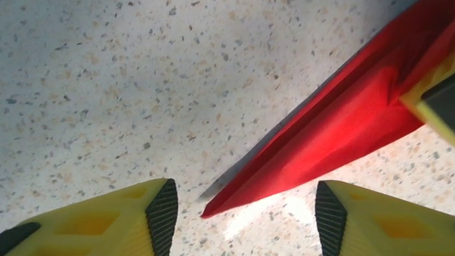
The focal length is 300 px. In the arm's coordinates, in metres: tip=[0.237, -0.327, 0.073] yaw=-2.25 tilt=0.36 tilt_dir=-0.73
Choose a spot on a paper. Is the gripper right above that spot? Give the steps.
Paper: pixel (355, 112)
Spot straight below the gripper: (244, 137)
Error right in the image ~ 0.055 m
Error up in the image ~ 0.015 m
Image right, in the arm's axes = (cos(yaw), sin(yaw)) = (cos(-2.25), sin(-2.25)) = (-0.628, -0.778)
Image up, in the arm's axes = (-sin(yaw), cos(yaw)) = (0.778, -0.628)
Move = error right * image right + error up * image up = 0.055 * (-0.628, -0.778) + 0.015 * (0.778, -0.628) = (-0.023, -0.052) m
Goal = tip + move = (0.237, -0.327) + (-0.023, -0.052) = (0.214, -0.379) m
Length of the move = sqrt((-0.023)**2 + (-0.052)**2) = 0.057 m
Lined up (within 0.02 m)? 0.057 >= 0.02, so no
